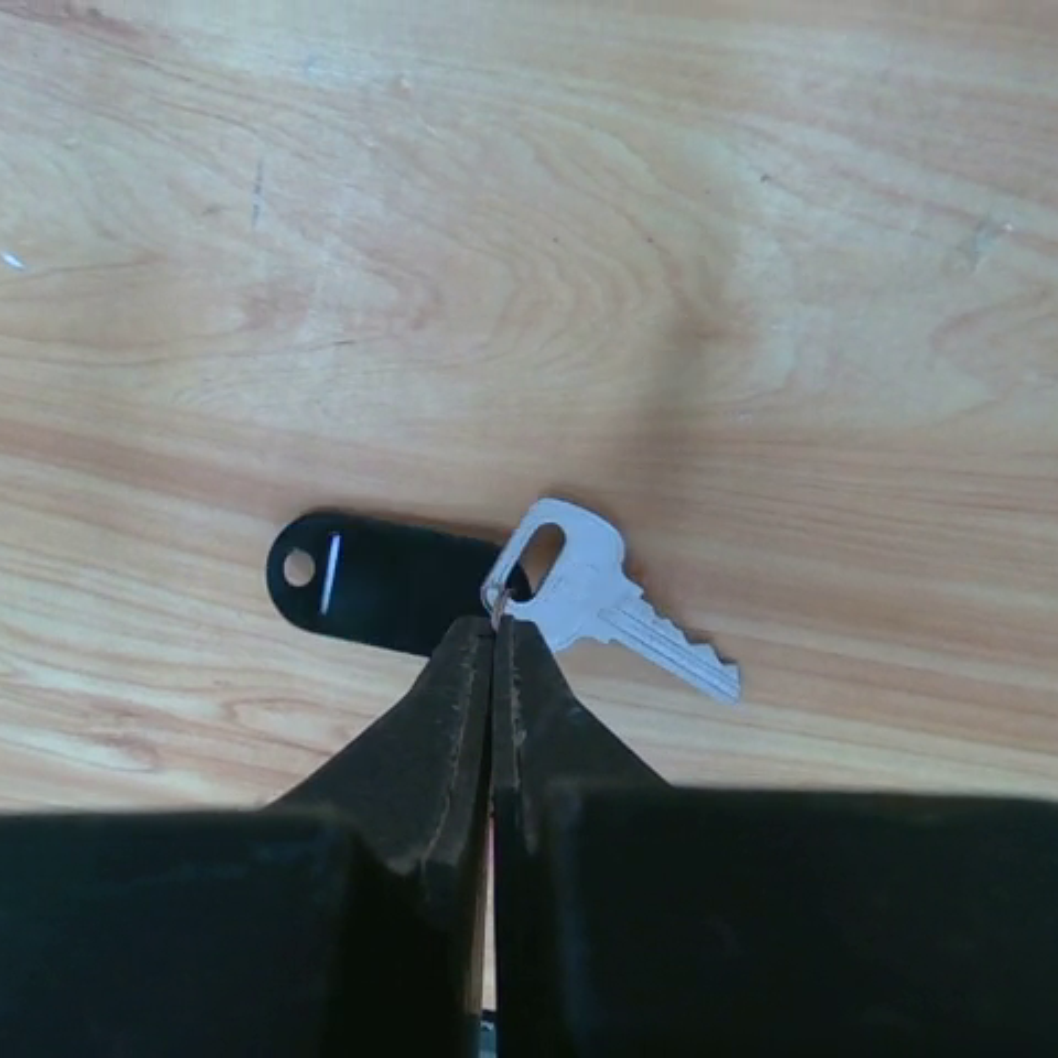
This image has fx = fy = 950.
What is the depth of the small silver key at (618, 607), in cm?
17.4
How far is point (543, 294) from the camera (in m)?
0.15
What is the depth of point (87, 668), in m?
0.20
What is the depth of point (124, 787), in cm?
21.1
